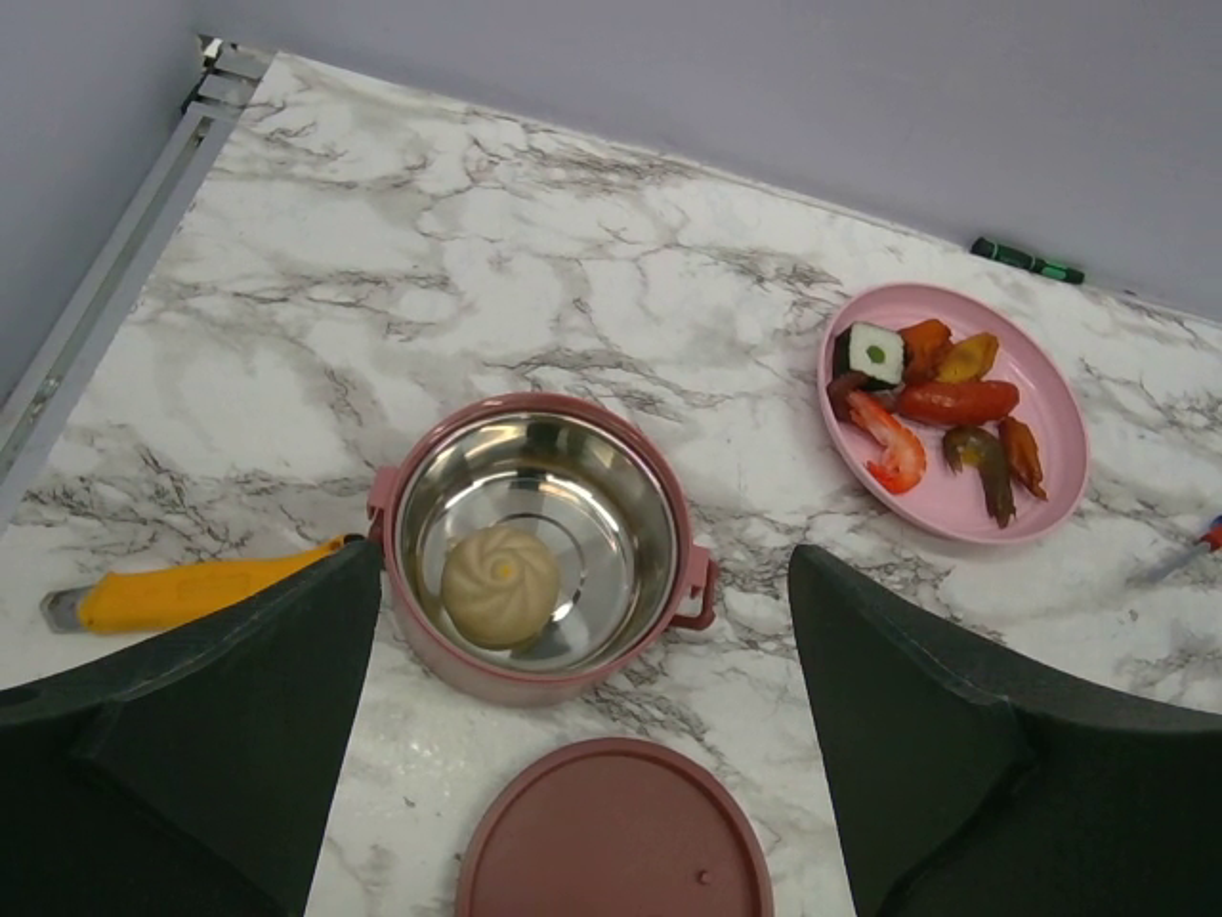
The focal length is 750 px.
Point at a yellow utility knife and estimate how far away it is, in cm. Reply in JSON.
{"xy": [159, 600], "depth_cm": 34.4}
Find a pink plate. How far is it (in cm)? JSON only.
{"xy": [944, 505], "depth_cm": 48.4}
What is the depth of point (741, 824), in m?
0.361
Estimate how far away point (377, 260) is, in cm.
47.4
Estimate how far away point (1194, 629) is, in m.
0.493
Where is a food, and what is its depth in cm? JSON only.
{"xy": [503, 574], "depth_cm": 35.9}
